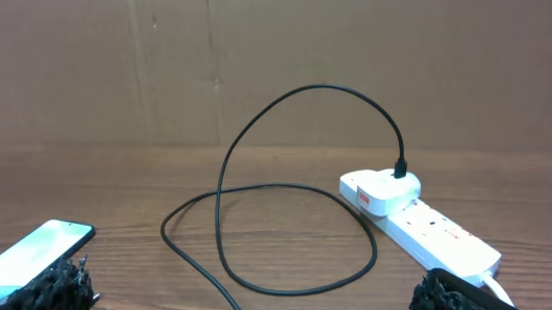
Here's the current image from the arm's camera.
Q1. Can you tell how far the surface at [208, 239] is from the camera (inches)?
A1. 15.5

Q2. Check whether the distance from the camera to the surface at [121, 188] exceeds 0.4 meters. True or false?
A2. true

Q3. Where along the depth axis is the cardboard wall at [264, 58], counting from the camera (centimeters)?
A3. 58.3

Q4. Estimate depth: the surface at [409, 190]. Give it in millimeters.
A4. 389

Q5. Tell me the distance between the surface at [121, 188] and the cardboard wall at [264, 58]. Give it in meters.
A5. 0.316

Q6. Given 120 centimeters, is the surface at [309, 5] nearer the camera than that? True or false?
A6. true

